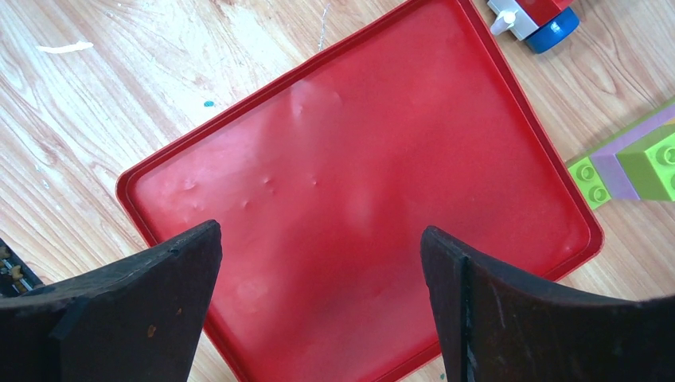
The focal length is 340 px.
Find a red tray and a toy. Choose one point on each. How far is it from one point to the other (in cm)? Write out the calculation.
Red tray: pixel (388, 143), depth: about 21.8 cm
Toy: pixel (542, 20), depth: about 18.9 cm
Difference across the image: about 10.5 cm
Depth difference = 21.8 - 18.9 = 2.9 cm
Distance = sqrt(difference across the image^2 + depth difference^2) = sqrt(10.5^2 + 2.9^2) = 10.9 cm
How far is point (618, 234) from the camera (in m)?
0.227
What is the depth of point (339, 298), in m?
0.219
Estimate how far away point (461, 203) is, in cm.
22.1
